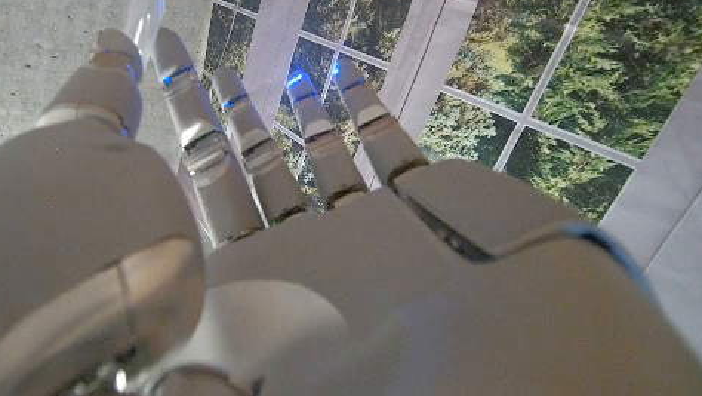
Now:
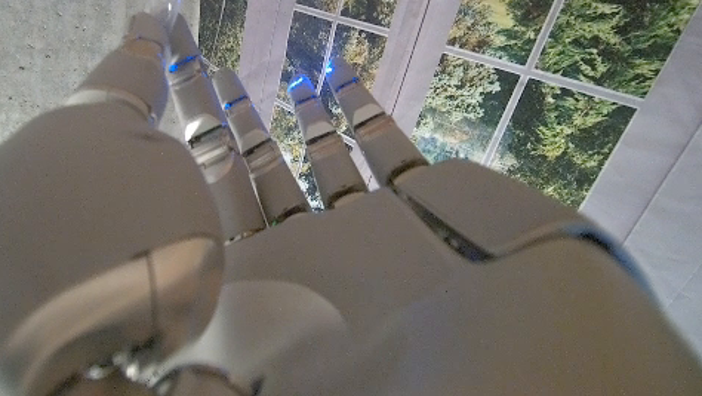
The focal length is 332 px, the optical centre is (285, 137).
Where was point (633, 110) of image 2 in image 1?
[630, 170]
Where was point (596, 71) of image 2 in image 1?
[593, 126]
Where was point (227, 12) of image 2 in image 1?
[235, 31]
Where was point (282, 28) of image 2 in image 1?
[286, 52]
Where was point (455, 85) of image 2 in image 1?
[451, 125]
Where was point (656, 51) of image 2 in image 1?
[655, 112]
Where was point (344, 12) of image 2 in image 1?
[347, 42]
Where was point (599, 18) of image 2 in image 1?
[598, 73]
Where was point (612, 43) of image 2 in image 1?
[610, 100]
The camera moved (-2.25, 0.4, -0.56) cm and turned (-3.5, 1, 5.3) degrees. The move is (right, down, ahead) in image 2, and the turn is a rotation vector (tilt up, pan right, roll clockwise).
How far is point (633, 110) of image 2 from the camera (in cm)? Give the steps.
Same point in image 1: (630, 170)
Lens distortion: small
With the camera's turn undone = (630, 170) rotated by (3.5, -1, -5.3) degrees = (618, 118)
Disparity in x = 618 - 633 = -15 px
Pixels from centre = 618 - 285 = 333 px
Depth = (focal length · move right - pixels from centre · move ahead) / disparity = (332 · (-2.25) - 333 · (-0.56)) / (-15) = (-747 - (-186.48)) / (-15) = -560.52 / (-15) = 37.4 cm
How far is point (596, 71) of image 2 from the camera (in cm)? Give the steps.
Same point in image 1: (593, 126)
Lens distortion: small
With the camera's turn undone = (593, 126) rotated by (3.5, -1, -5.3) degrees = (581, 78)
Disparity in x = 581 - 596 = -15 px
Pixels from centre = 581 - 285 = 296 px
Depth = (focal length · move right - pixels from centre · move ahead) / disparity = (332 · (-2.25) - 296 · (-0.56)) / (-15) = (-747 - (-165.76)) / (-15) = -581.24 / (-15) = 38.7 cm
